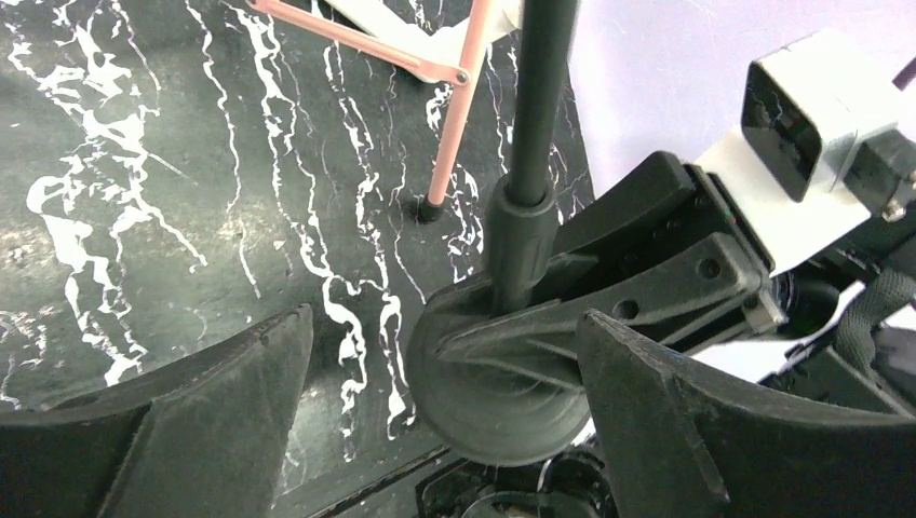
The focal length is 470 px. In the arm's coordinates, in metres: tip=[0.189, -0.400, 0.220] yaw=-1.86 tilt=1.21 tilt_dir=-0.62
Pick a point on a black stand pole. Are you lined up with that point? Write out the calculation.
Black stand pole: pixel (520, 232)
Where the gripper would land if lowered straight down: (236, 339)
Offset right in the picture: about 0.009 m
Offset up in the picture: about 0.025 m
Picture right, in the arm's axes = (cos(yaw), sin(yaw)) = (cos(-1.86), sin(-1.86)) = (-0.285, -0.958)
Picture up, in the arm's axes = (-sin(yaw), cos(yaw)) = (0.958, -0.285)
Move = offset right * picture right + offset up * picture up = 0.009 * (-0.285, -0.958) + 0.025 * (0.958, -0.285) = (0.021, -0.016) m
Goal = tip + move = (0.189, -0.400) + (0.021, -0.016) = (0.210, -0.416) m
Distance to move = sqrt(0.021^2 + (-0.016)^2) = 0.026 m
Lined up (within 0.02 m)? 0.026 >= 0.02, so no
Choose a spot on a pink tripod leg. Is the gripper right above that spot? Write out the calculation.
Pink tripod leg: pixel (430, 213)
Where the gripper would land if lowered straight down: (236, 339)
Offset right in the picture: about 0.137 m
Offset up in the picture: about 0.110 m
Picture right, in the arm's axes = (cos(yaw), sin(yaw)) = (cos(-1.86), sin(-1.86)) = (-0.285, -0.958)
Picture up, in the arm's axes = (-sin(yaw), cos(yaw)) = (0.958, -0.285)
Move = offset right * picture right + offset up * picture up = 0.137 * (-0.285, -0.958) + 0.110 * (0.958, -0.285) = (0.066, -0.163) m
Goal = tip + move = (0.189, -0.400) + (0.066, -0.163) = (0.255, -0.563) m
Distance to move = sqrt(0.066^2 + (-0.163)^2) = 0.176 m
Lined up (within 0.02 m)? 0.176 >= 0.02, so no
